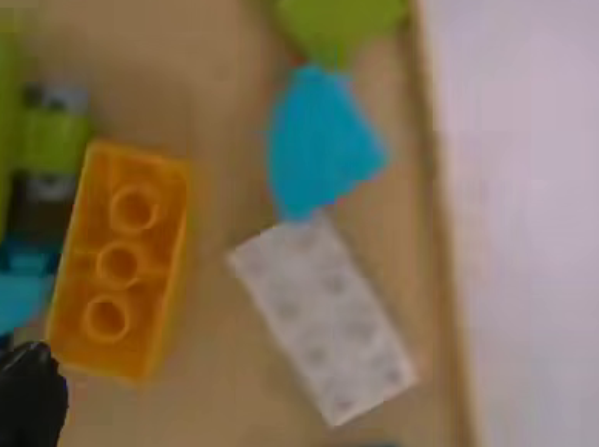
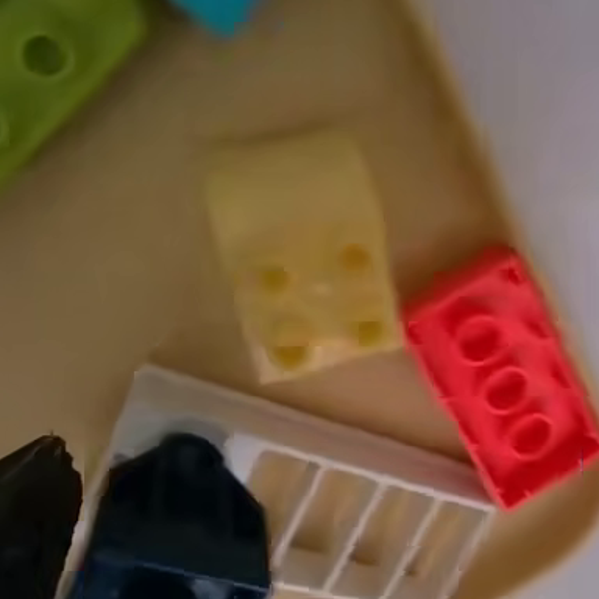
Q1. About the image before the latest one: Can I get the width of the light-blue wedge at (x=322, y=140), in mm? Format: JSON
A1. {"result_mm": 29}

